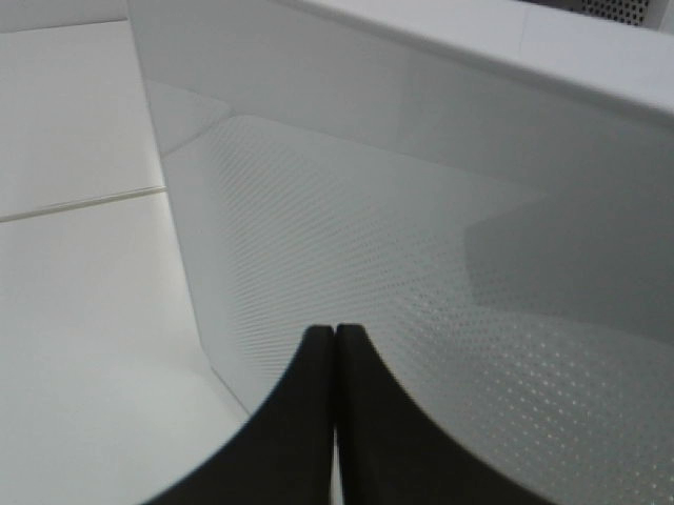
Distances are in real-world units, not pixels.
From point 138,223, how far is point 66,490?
0.242 metres

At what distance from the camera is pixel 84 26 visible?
94.0cm

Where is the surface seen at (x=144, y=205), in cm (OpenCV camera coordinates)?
(-17.9, -2.2, 49.0)

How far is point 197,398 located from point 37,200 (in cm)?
30.5

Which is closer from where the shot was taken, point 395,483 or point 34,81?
point 395,483

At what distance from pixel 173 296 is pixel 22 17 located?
2.389 ft

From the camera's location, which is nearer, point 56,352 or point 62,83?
point 56,352

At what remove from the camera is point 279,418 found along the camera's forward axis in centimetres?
7.9

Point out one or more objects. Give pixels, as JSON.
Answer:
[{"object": "perforated door panel", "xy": [421, 264]}]

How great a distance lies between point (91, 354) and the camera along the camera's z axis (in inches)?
13.81

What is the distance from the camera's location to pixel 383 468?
6.5 centimetres

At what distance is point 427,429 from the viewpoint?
0.257 feet

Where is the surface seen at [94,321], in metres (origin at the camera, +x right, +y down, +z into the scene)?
(-0.172, 0.066, 0.375)

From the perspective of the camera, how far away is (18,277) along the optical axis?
16.41 inches

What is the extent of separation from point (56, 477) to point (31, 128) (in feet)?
1.589

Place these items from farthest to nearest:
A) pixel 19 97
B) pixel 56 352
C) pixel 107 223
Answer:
1. pixel 19 97
2. pixel 107 223
3. pixel 56 352

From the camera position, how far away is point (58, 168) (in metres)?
0.553

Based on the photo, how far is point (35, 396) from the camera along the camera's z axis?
0.326 meters
